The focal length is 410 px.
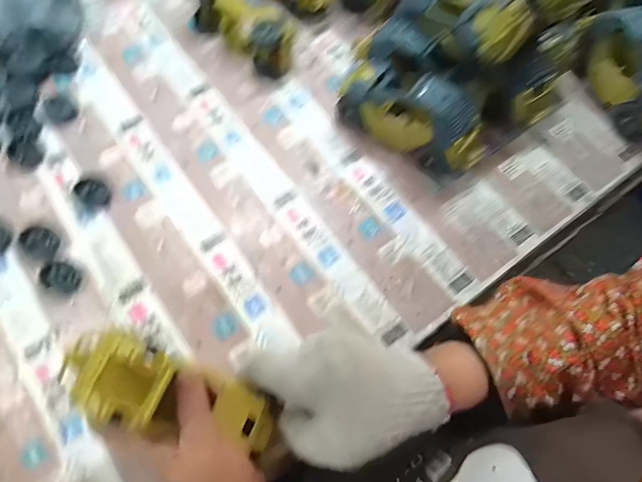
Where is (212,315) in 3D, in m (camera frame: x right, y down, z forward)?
(-0.110, 0.075, 0.407)

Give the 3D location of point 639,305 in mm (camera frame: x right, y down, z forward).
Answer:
(226, 47, 304)

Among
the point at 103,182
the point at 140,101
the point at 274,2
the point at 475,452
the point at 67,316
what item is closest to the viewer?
the point at 475,452

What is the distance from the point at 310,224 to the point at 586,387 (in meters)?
0.286

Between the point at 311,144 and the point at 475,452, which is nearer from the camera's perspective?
the point at 475,452

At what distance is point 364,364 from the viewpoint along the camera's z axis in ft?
1.001

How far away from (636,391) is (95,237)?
0.498 metres

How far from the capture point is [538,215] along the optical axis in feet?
1.617

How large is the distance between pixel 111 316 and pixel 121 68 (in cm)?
33.0

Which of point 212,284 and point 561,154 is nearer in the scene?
point 212,284

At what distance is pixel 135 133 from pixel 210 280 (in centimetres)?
21.1

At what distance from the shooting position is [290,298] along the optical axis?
42.1cm

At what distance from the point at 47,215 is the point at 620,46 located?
0.659 metres

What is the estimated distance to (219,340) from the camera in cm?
39.8

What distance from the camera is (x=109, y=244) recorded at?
16.74 inches

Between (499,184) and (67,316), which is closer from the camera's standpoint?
(67,316)

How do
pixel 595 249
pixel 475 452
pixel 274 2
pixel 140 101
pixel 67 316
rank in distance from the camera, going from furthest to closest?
pixel 595 249
pixel 274 2
pixel 140 101
pixel 67 316
pixel 475 452

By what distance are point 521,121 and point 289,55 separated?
0.956ft

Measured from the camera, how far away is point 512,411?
0.308 metres

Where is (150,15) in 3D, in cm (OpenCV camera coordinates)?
(-23.2, -30.5, 55.8)

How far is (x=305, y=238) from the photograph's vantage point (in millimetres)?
455

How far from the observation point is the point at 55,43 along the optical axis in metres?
0.510

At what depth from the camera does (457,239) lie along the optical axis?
0.465 metres
